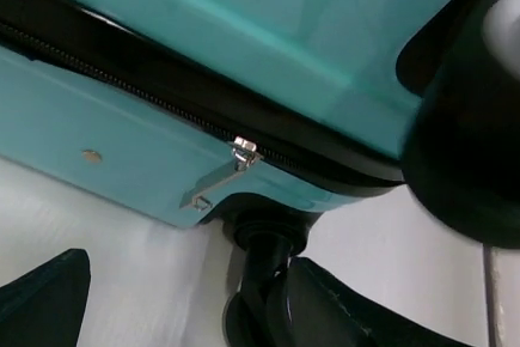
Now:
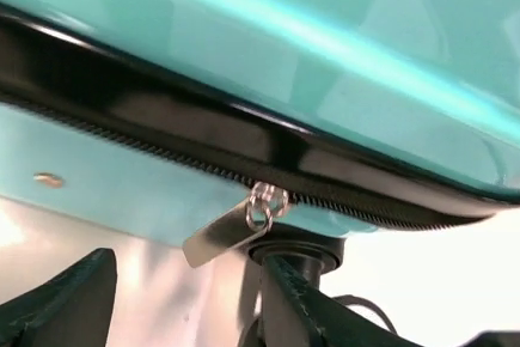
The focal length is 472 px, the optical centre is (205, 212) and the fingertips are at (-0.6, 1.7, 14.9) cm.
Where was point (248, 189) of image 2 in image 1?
[229, 148]
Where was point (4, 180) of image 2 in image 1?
[58, 158]
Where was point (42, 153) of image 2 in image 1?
[93, 133]
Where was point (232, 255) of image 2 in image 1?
[222, 238]
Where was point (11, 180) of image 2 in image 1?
[64, 158]
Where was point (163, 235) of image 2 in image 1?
[164, 212]
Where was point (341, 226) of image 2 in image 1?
[300, 195]
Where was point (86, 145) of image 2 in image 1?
[122, 120]
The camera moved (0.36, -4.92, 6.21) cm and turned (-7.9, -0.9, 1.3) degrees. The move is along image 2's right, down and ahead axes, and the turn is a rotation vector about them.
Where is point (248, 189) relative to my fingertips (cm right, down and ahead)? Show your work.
Same point in image 1: (229, 148)
Lens distortion: small
Corrected for the turn = (229, 148) rotated by (7.9, 0.9, -1.3) degrees = (235, 79)
Disparity in y = 79 - 189 = -110 px
Pixels from centre = 79 - 212 = -133 px
Depth = (focal length × move down - pixels from centre × move ahead) / disparity = (472 × (-4.92) - (-133) × 6.21) / (-110) = (-2322.24 - (-825.93)) / (-110) = -1496.31 / (-110) = 13.6 cm
Right of the camera = (x - centre x) × depth / focal length = (248 - 205) × 13.6 / 472 = 1.2 cm
Down from the camera = (y - centre y) × depth / focal length = (189 - 212) × 13.6 / 472 = -0.7 cm
From the fingertips = (right, down, depth) - fingertips = (1.2, -0.7, 13.6) - (-0.6, 1.7, 14.9) = (1.8, -2.4, -1.3) cm
Is that point where the fingertips would close? no
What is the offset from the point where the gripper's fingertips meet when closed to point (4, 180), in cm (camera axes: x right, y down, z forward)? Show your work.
Same point in image 1: (58, 158)
Lens distortion: small
Corrected for the turn = (58, 158) rotated by (7.9, 0.9, -1.3) degrees = (61, 94)
Disparity in y = 94 - 180 = -86 px
Pixels from centre = 94 - 212 = -118 px
Depth = (focal length × move down - pixels from centre × move ahead) / disparity = (472 × (-4.92) - (-118) × 6.21) / (-86) = (-2322.24 - (-732.78)) / (-86) = -1589.46 / (-86) = 18.5 cm
Right of the camera = (x - centre x) × depth / focal length = (4 - 205) × 18.5 / 472 = -7.9 cm
Down from the camera = (y - centre y) × depth / focal length = (180 - 212) × 18.5 / 472 = -1.3 cm
From the fingertips = (right, down, depth) - fingertips = (-7.9, -1.3, 18.5) - (-0.6, 1.7, 14.9) = (-7.3, -3.0, 3.6) cm
Is that point where the fingertips would close? no
